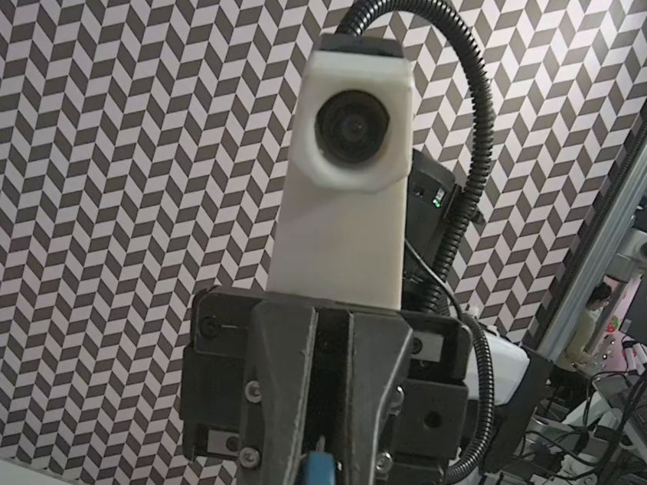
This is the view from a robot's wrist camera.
camera depth of the spot at (393, 174) (cm)	17.0
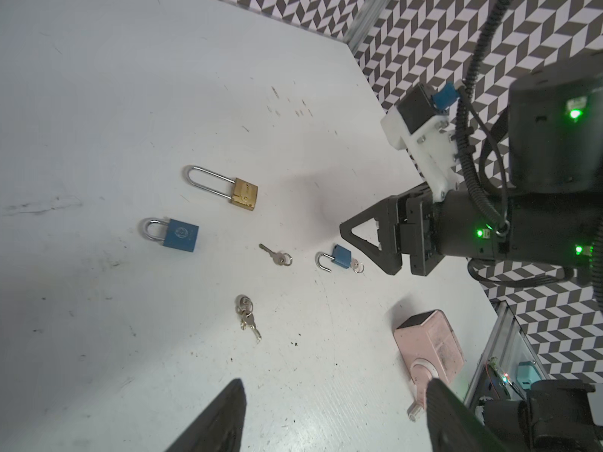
camera depth of the spot at (317, 168) (cm)	39.3
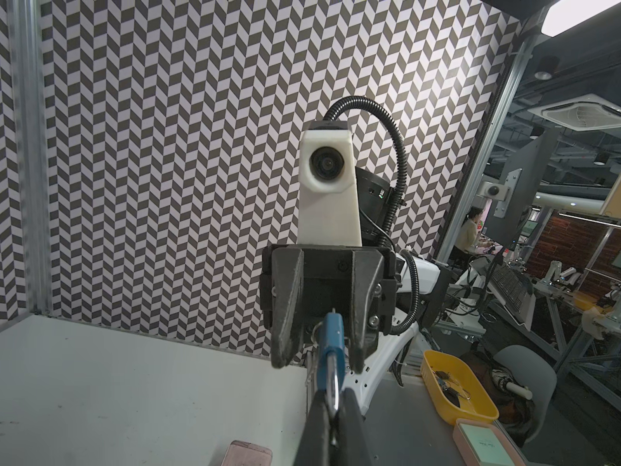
camera depth of the spot at (192, 260) (cm)	71.6
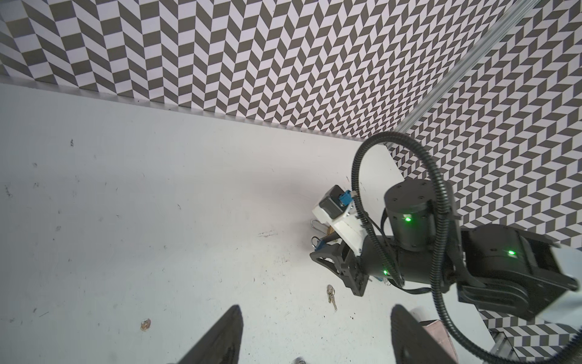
camera depth of the spot at (396, 251) (cm)	25.4
